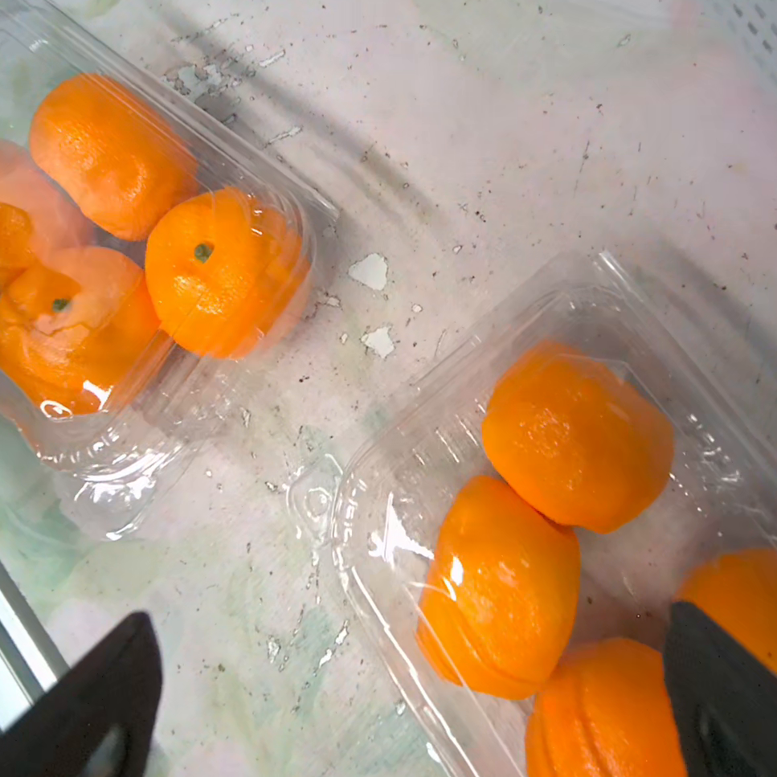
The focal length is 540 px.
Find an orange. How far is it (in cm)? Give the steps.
Pixel: (578, 439)
Edges: (527, 500), (623, 382)
Size in the image = sqrt((623 - 527)^2 + (500 - 382)^2) = 152 px
Physical size: about 5.5 cm
Depth = focal length * physical size / size in the image = 540 * 5.5 / 152 = 19.5 cm
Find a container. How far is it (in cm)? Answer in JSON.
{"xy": [6, 51], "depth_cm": 35.2}
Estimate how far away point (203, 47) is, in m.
0.33
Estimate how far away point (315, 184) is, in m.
0.30
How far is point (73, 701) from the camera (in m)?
0.07
